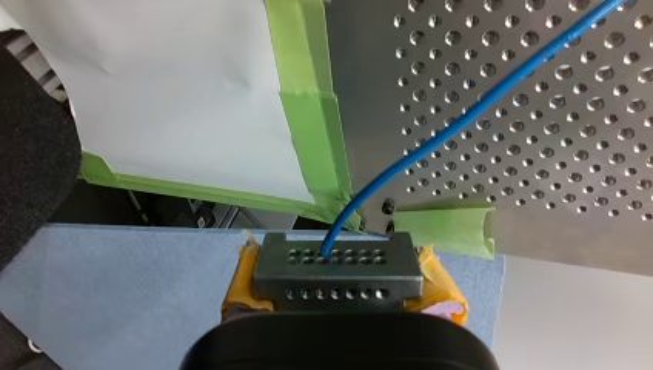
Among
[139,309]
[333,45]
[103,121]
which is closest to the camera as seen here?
[333,45]

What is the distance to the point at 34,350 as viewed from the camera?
0.71m

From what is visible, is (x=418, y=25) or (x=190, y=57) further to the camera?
(x=190, y=57)

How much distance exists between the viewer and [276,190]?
0.43 metres

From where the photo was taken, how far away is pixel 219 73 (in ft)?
1.13

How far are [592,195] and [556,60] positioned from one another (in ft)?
0.36

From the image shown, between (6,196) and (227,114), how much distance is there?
0.24 m

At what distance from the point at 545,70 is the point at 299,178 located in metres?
0.21

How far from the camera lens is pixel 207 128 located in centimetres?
39.8

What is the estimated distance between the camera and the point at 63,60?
1.399 feet

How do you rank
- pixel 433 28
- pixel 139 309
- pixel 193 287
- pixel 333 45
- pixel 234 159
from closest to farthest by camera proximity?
pixel 433 28 < pixel 333 45 < pixel 234 159 < pixel 193 287 < pixel 139 309

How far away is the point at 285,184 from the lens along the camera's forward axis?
42.2cm

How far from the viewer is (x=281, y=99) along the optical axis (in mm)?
341

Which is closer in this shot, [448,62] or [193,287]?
[448,62]

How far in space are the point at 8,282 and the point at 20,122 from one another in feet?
0.76

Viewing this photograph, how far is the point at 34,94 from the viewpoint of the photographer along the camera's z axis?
45.6cm

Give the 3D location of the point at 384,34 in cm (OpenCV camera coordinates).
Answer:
(3.3, -9.7, 27.6)

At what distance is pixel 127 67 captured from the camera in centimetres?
38.2

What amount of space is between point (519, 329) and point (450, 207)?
1.624 feet

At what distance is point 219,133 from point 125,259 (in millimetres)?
212

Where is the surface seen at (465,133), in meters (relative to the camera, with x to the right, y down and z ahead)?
(0.094, -0.044, 0.316)

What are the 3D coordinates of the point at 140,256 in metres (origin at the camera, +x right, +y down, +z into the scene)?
(-0.203, 0.063, 0.502)
